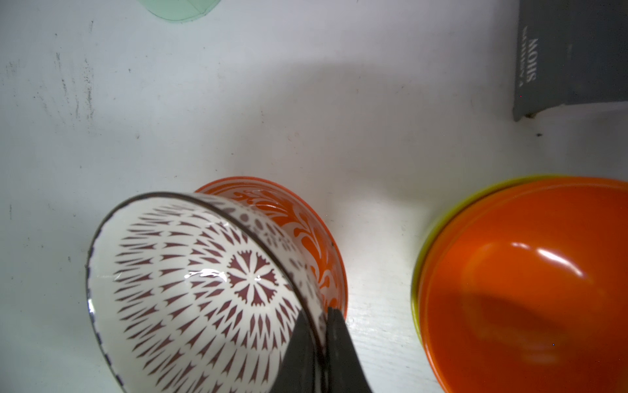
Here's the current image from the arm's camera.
What distance separates the point at (243, 54) from the point at (425, 193) (mm)? Digits only. 168
What depth would a depth sensor at the camera report for the point at (425, 193) (mm)? Digits only. 152
Check which of the point at (243, 54) and the point at (485, 111) is farther from the camera. point at (243, 54)
If I'm looking through this camera, how far away is the point at (273, 79) (mm)? Digits only. 170
